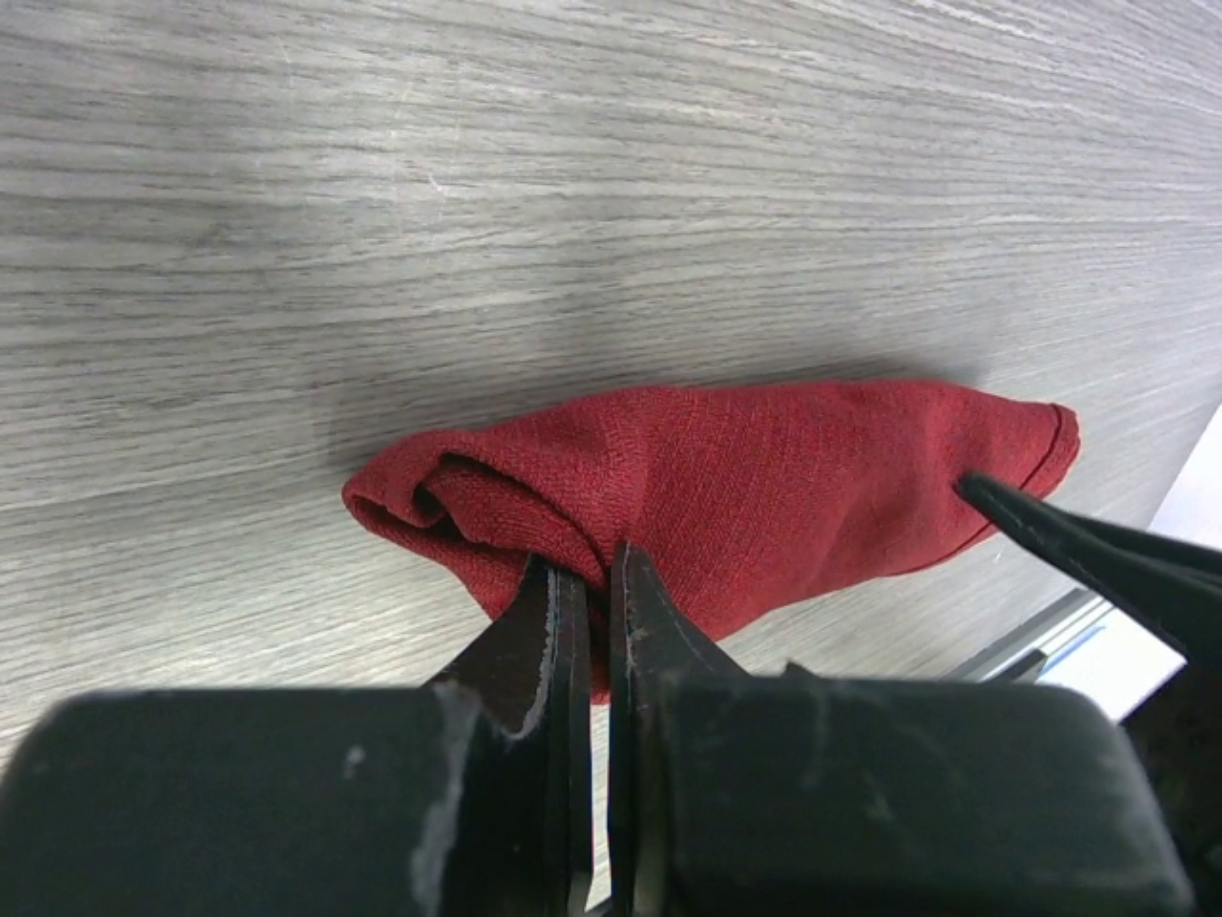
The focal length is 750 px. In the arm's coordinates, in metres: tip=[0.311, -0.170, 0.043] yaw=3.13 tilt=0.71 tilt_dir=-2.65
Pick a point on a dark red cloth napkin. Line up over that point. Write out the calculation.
Dark red cloth napkin: at (770, 497)
Spot straight below the gripper: (511, 483)
Gap right in the image ≈ 0.050 m
Gap up in the image ≈ -0.006 m
Image right, in the arm's axes = (cos(yaw), sin(yaw)) = (cos(3.13), sin(3.13)) = (-1.000, 0.012)
Image up, in the arm's axes = (-sin(yaw), cos(yaw)) = (-0.012, -1.000)
Move = gap right × image right + gap up × image up = 0.050 × (-1.000, 0.012) + (-0.006) × (-0.012, -1.000) = (-0.050, 0.007) m
Target = tip + move = (0.311, -0.170) + (-0.050, 0.007) = (0.261, -0.163) m
Distance to move = √((-0.050)² + 0.007²) = 0.050 m
Lined up before moving (within 0.02 m)? 0.050 ≥ 0.02, so no
